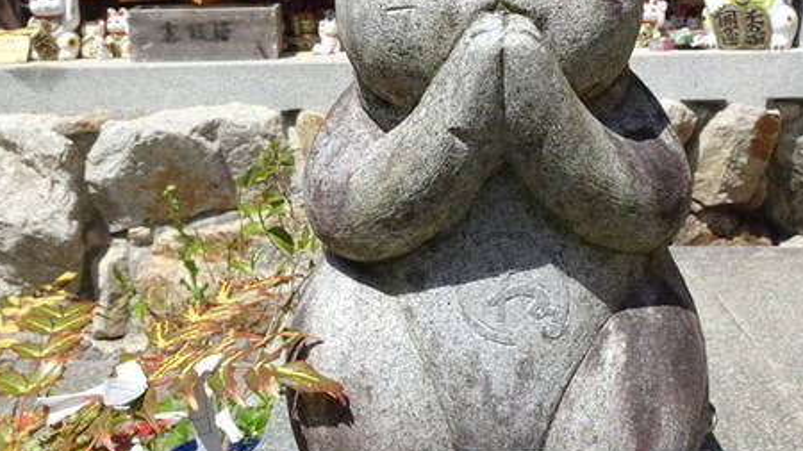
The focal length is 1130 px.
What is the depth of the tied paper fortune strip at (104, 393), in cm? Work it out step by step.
Endpoints: (46, 421), (147, 376)
Physical size ≈ 18.4 cm
Size in the image = √((147 - 46)² + (421 - 376)²) = 111 px
Depth = focal length × physical size / size in the image = 1130 × 18.4 / 111 = 187.3 cm
